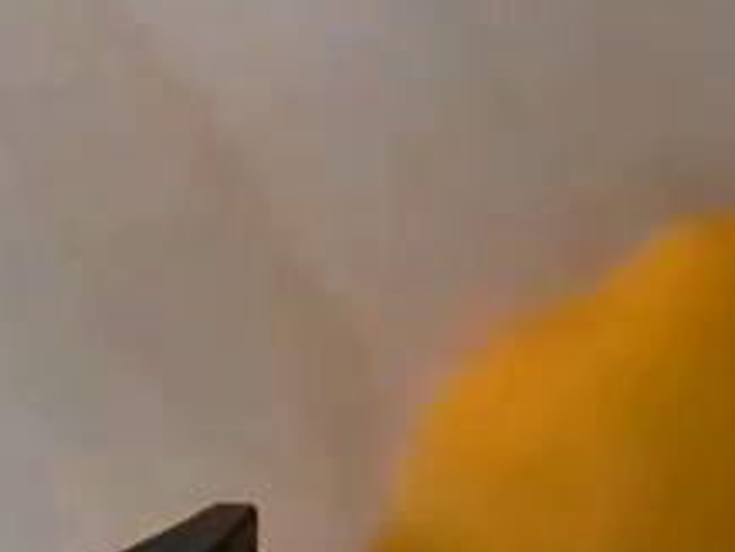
Query: What's the camera's distance to the spot at (208, 32)?
[a] 124mm
[b] 57mm
Result: a
Query: What's the z-distance of the spot at (160, 404) from the camera?
[a] 547mm
[b] 137mm
[c] 273mm
Result: b
Query: What's the depth to the spot at (82, 455)?
[a] 140mm
[b] 244mm
Result: a
Query: Checking: how far is the spot at (526, 25) from my camera right now?
[a] 231mm
[b] 119mm
[c] 61mm
Result: b
